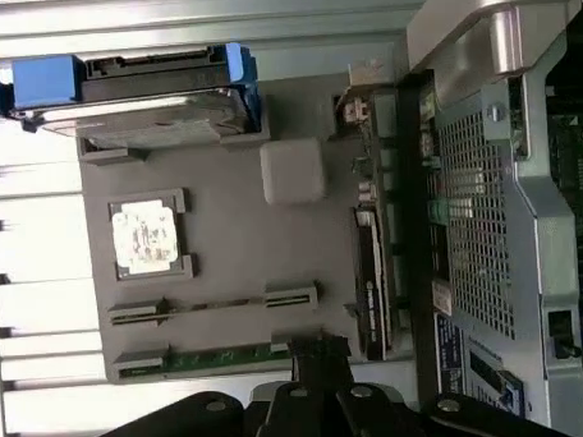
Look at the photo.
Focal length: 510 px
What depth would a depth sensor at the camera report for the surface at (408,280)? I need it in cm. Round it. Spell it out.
thirty-eight centimetres

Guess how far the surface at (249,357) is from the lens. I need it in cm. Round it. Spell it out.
thirty-six centimetres

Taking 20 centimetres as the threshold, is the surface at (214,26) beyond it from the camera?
yes

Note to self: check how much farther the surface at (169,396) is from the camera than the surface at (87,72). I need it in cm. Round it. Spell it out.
sixteen centimetres

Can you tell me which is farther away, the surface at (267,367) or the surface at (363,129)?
the surface at (267,367)

